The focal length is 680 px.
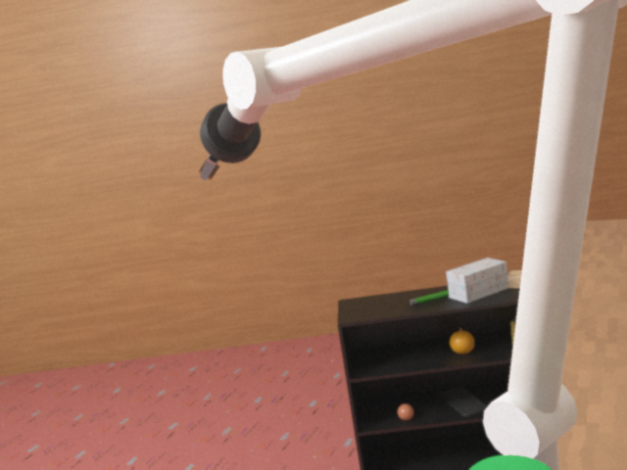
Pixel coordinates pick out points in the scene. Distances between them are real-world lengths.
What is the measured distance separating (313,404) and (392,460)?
1088 mm

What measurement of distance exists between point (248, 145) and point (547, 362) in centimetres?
45.8

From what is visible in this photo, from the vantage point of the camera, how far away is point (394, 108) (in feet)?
11.181

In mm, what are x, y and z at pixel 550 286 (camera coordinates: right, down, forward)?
(201, 44, 577)

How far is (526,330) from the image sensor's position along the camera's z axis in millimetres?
604

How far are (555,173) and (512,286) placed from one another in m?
1.235

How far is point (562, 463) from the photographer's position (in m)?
0.785

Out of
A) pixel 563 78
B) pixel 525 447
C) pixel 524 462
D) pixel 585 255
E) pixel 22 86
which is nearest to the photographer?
pixel 563 78

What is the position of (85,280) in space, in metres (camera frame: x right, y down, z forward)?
(-1.239, 0.248, 3.693)

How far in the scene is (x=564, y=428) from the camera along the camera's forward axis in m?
0.643

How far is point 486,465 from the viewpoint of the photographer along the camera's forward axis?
55.9 cm

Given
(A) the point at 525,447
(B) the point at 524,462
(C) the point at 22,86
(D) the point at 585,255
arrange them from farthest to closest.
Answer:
(C) the point at 22,86, (D) the point at 585,255, (A) the point at 525,447, (B) the point at 524,462

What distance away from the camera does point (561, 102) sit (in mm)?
522

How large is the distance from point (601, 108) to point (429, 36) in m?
0.154

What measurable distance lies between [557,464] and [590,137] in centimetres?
32.1

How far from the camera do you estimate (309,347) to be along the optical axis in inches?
140.07

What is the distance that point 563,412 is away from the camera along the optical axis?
63.9 centimetres

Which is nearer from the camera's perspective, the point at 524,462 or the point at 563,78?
the point at 563,78

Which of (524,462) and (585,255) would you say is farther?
(585,255)

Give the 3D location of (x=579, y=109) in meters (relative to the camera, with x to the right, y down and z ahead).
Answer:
(0.204, -0.096, 0.519)

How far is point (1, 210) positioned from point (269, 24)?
1732 millimetres

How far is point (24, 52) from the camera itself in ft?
11.267
